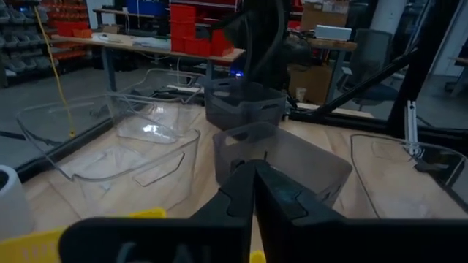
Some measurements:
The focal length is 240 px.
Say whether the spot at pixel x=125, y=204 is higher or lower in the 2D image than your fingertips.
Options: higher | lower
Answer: lower
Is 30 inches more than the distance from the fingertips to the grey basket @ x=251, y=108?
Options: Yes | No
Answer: Yes
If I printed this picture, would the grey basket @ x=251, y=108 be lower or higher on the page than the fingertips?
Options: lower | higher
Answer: higher
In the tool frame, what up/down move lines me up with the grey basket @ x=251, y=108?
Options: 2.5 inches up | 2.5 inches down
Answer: 2.5 inches down
